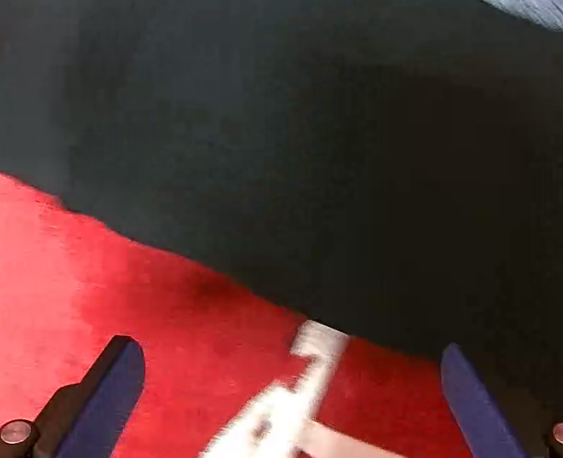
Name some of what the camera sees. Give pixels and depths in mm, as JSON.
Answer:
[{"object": "black pants", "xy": [360, 134], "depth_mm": 153}, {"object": "printed blanket", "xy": [16, 278], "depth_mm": 139}]

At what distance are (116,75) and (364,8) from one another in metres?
0.101

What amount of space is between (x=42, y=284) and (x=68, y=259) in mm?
14

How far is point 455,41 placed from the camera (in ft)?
0.555

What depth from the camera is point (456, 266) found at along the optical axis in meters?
0.150

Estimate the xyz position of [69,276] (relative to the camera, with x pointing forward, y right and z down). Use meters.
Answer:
(0.142, -0.075, 0.017)

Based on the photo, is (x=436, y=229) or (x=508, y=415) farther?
(x=436, y=229)

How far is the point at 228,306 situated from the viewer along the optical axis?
15.4 cm

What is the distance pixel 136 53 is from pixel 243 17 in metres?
0.042

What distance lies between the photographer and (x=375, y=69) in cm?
16.0

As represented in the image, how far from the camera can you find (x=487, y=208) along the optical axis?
0.511 feet

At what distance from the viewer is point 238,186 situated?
0.466 ft

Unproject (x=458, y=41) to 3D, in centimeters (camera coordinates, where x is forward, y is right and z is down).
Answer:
(16.9, 7.7, -8.1)

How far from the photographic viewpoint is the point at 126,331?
145 mm

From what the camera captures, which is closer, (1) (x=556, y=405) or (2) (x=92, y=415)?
(2) (x=92, y=415)

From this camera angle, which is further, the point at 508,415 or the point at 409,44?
the point at 409,44

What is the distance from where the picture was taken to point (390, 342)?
0.470 ft

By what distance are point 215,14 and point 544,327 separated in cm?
17.5
